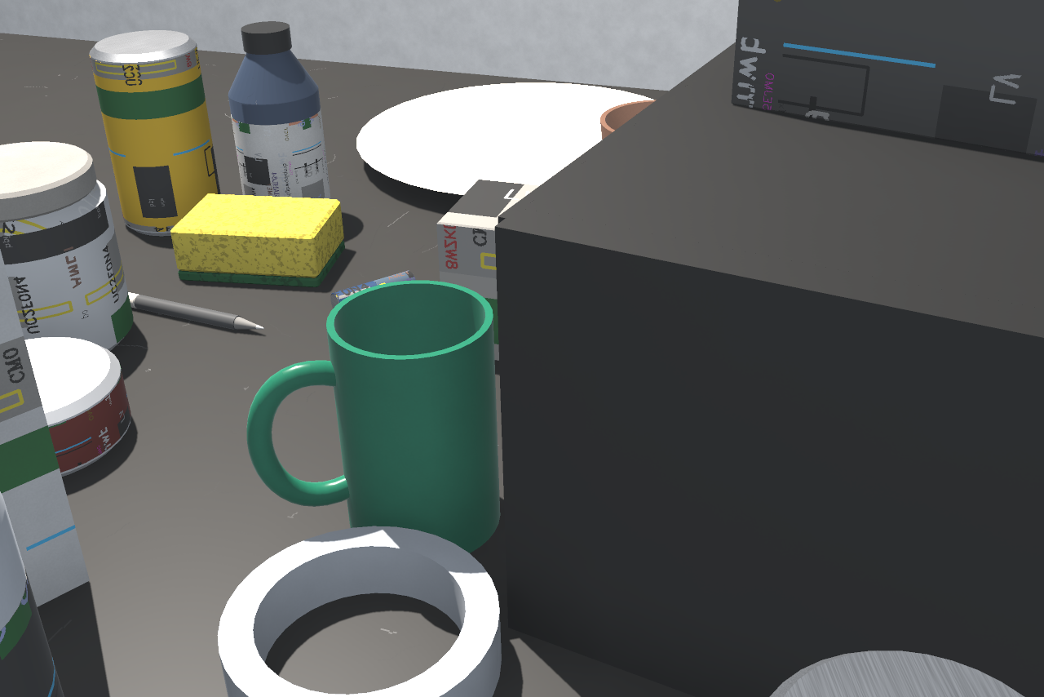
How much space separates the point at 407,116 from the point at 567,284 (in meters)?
0.61

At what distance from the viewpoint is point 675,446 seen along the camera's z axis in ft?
1.19

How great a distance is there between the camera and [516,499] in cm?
40.6

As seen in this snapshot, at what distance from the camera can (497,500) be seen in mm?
487

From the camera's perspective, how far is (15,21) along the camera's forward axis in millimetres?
4446

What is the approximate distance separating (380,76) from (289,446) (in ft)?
2.00

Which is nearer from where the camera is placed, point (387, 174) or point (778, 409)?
point (778, 409)

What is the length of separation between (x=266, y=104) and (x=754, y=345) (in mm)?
466

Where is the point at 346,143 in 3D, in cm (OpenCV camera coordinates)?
(-14.1, -16.4, 91.7)

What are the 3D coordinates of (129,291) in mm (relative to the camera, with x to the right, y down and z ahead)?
(-238, -34, 695)

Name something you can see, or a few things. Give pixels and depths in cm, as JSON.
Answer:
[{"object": "plate", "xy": [488, 134], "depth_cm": 91.7}]

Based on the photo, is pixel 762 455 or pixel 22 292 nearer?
pixel 762 455

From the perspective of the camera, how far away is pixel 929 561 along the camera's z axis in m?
0.34

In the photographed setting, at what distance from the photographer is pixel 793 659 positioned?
0.38 meters

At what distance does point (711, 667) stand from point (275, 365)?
312 millimetres

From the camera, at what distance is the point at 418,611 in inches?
17.65

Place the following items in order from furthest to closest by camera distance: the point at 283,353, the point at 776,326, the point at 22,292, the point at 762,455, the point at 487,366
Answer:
the point at 283,353, the point at 22,292, the point at 487,366, the point at 762,455, the point at 776,326

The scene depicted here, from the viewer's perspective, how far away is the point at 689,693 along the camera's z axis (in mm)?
408
